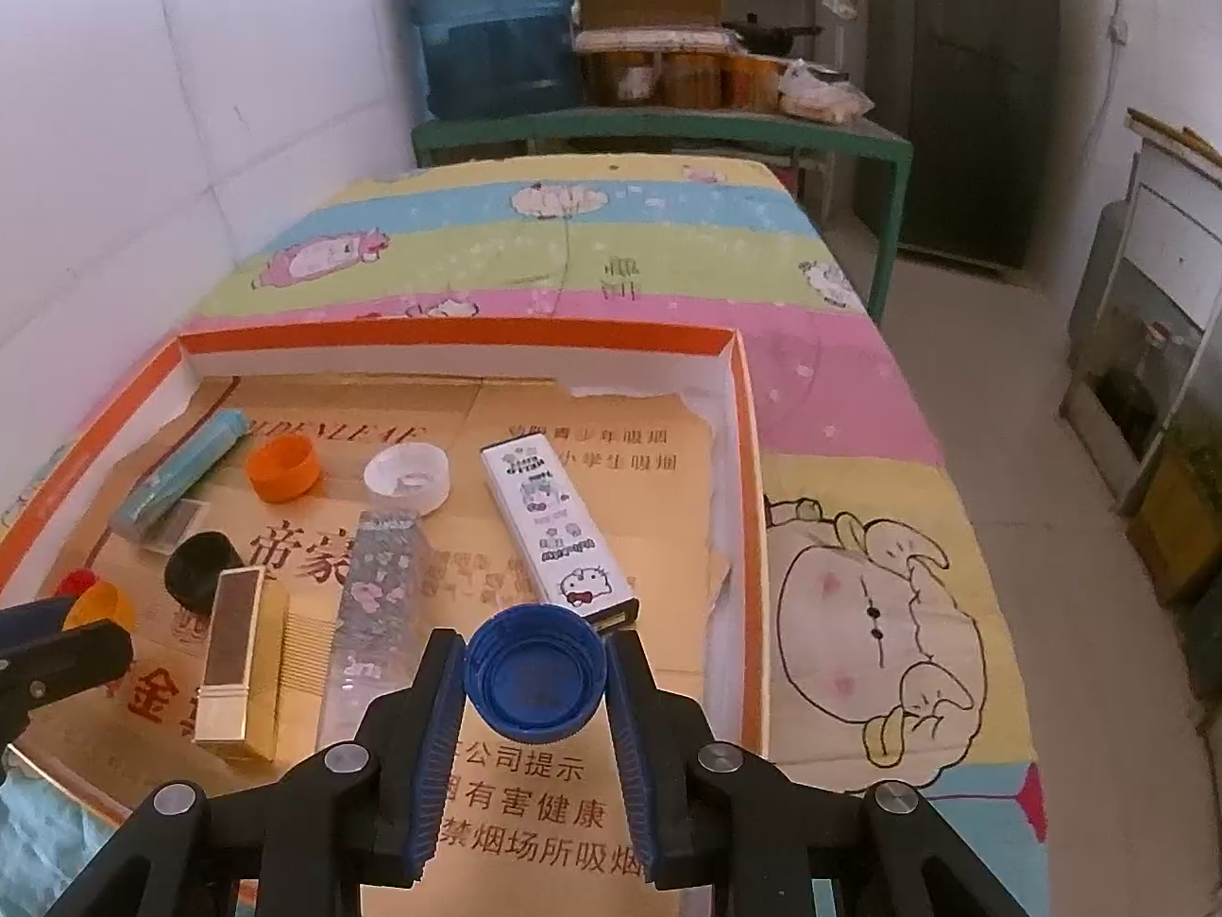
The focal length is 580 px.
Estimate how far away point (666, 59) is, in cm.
73.3
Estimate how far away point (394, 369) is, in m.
0.271
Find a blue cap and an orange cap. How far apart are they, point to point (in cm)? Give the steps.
Blue cap: at (536, 665), depth ≈ 12.5 cm
Orange cap: at (284, 468), depth ≈ 22.2 cm
Gap across the image ≈ 11.4 cm
Depth gap = 22.2 - 12.5 = 9.7 cm
Distance = sqrt(gap across the image^2 + depth gap^2) = sqrt(11.4^2 + 9.7^2) = 15.0 cm
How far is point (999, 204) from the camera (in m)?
1.302
